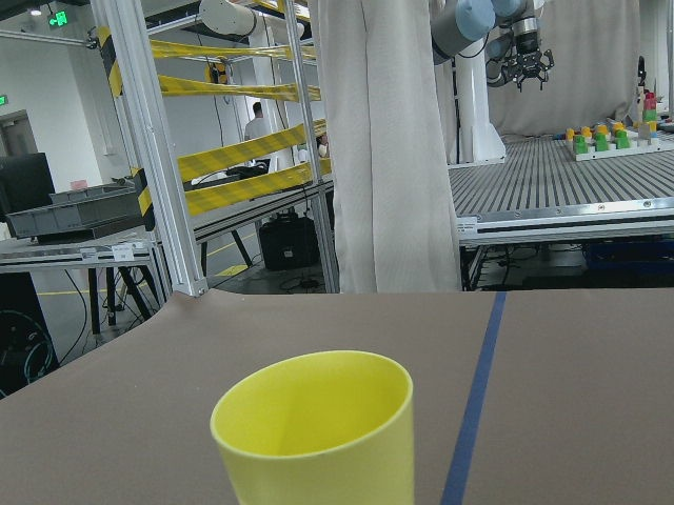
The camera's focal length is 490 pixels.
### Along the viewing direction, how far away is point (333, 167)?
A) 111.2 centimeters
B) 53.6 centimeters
A) 111.2 centimeters

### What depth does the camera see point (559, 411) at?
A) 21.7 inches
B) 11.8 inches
B) 11.8 inches

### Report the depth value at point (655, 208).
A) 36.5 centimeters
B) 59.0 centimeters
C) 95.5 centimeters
C) 95.5 centimeters

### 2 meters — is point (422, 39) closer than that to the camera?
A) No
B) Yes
B) Yes

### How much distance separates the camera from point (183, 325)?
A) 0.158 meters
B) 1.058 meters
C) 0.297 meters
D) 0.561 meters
D) 0.561 meters

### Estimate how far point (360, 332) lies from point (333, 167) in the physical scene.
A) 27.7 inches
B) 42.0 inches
A) 27.7 inches

